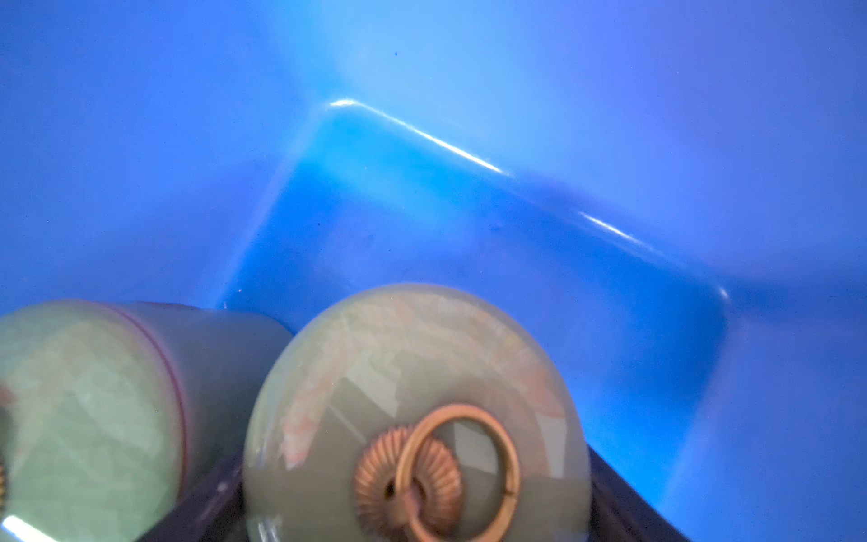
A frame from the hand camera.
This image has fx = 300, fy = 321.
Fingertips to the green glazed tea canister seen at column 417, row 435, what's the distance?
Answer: Close to 1.6 inches.
